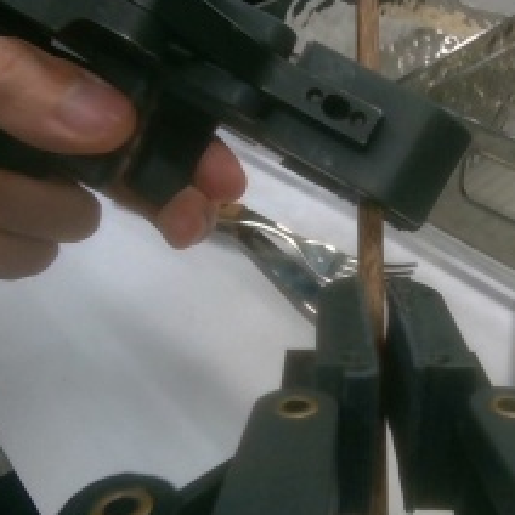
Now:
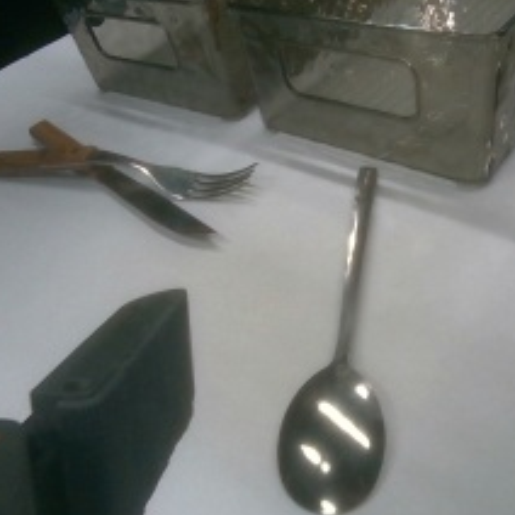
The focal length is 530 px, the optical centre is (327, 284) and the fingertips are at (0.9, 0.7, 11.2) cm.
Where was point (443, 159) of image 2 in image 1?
out of view
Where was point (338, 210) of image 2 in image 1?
[498, 334]
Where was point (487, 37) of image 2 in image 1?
out of view
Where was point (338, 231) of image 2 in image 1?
[500, 360]
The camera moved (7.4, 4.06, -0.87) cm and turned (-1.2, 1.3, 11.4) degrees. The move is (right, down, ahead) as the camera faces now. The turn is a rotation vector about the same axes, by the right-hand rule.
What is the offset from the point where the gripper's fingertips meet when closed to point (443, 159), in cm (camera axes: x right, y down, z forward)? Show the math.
Match in image 1: out of view, so can't triangulate
Depth ≈ 26.3 cm
Right of the camera = (x - centre x) * depth / focal length = (443 - 327) * 26.3 / 530 = 5.8 cm
Down from the camera = (y - centre y) * depth / focal length = (159 - 284) * 26.3 / 530 = -6.2 cm
Offset = (right, down, depth) - fingertips = (5.8, -6.2, 26.3) - (0.9, 0.7, 11.2) = (4.9, -6.9, 15.1) cm
Would closing now pinch that exact spot? no
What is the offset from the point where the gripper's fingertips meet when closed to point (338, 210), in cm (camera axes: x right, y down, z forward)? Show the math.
Match in image 1: (498, 334)
Lens distortion: small
Without the rotation = (498, 334) rotated by (1.2, -1.3, -11.4) degrees = (490, 289)
Disparity in x = 490 - 338 = 152 px
Pixels from centre = 490 - 327 = 163 px
Depth = (focal length * move right - pixels from centre * move ahead) / disparity = (530 * 7.4 - 163 * (-0.87)) / 152 = (3922 - (-141.81)) / 152 = 4063.81 / 152 = 26.7 cm
Right of the camera = (x - centre x) * depth / focal length = (338 - 327) * 26.7 / 530 = 0.6 cm
Down from the camera = (y - centre y) * depth / focal length = (210 - 284) * 26.7 / 530 = -3.7 cm
Offset = (right, down, depth) - fingertips = (0.6, -3.7, 26.7) - (0.9, 0.7, 11.2) = (-0.3, -4.4, 15.5) cm
Would closing now pinch that exact spot? no
